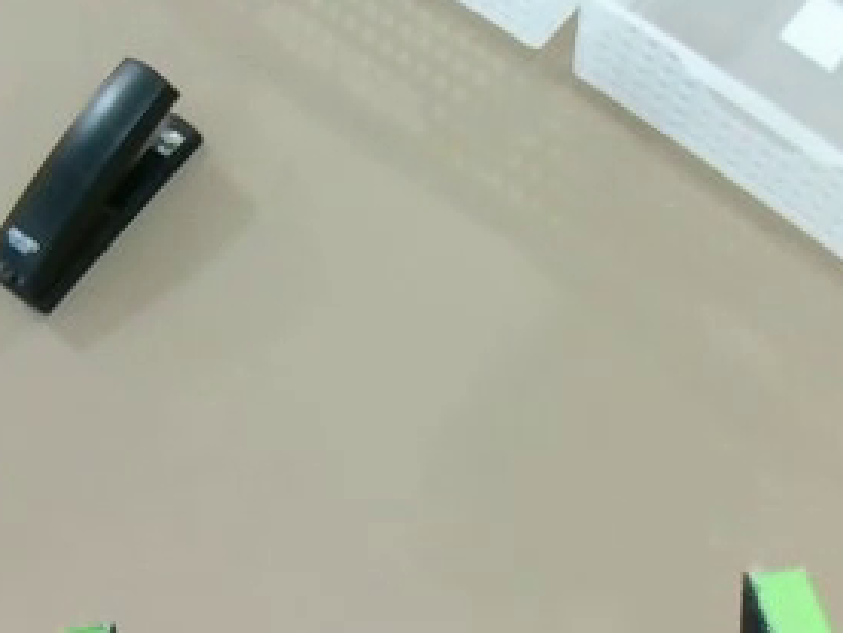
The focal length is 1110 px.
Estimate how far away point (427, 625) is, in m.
0.449
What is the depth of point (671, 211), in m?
0.528
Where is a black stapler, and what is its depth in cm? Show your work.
Location: (126, 144)
Edge pixels: (4, 285), (172, 88)
Span in the image = √((172 − 4)² + (285 − 88)²) = 259 px
Physical span ≈ 11.7 cm
Distance from the camera = focal length × physical span ÷ span in the image = 1110 × 11.7 ÷ 259 = 50.1 cm
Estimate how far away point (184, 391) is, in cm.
49.3
